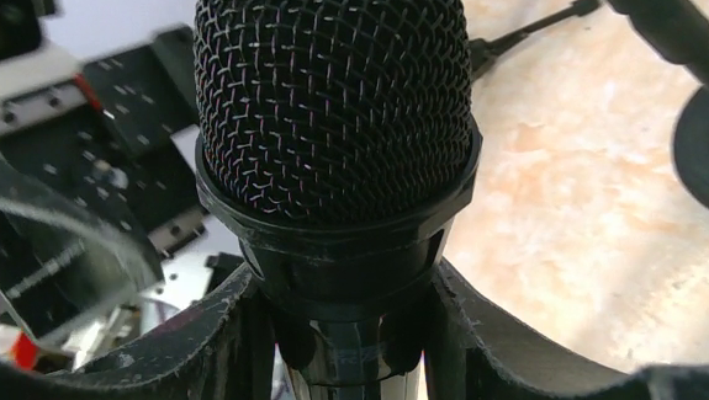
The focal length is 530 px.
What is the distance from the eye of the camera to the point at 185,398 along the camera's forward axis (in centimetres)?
6.3

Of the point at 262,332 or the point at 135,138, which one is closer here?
the point at 262,332

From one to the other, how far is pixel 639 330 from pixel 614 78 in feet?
0.651

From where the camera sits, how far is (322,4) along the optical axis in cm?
6.5

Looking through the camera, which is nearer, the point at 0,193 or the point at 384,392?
the point at 384,392

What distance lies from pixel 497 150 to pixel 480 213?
62mm

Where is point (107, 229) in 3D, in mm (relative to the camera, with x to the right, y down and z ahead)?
(-78, 9, 171)

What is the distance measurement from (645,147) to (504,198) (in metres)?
0.124

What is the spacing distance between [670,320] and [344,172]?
31.9 centimetres

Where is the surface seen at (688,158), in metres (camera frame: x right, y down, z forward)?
(0.210, -0.026, 0.327)

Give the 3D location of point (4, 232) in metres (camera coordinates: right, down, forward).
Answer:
(-0.133, 0.012, 0.204)

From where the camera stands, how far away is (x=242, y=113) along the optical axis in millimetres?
71

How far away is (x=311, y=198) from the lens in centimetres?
7.6

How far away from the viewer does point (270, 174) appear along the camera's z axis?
0.074 m

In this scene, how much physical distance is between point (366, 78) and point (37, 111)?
0.729ft

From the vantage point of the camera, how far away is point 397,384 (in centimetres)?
12.0

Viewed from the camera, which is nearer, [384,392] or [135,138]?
[384,392]

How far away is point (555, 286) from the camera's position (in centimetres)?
39.1

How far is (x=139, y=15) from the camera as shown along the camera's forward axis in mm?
666

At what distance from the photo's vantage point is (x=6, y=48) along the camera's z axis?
24.0cm

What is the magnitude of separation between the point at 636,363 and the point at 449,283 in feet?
0.901

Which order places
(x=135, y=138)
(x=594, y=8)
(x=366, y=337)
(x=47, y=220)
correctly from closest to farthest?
(x=366, y=337) → (x=47, y=220) → (x=135, y=138) → (x=594, y=8)

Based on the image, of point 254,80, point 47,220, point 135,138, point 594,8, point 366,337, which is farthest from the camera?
point 594,8
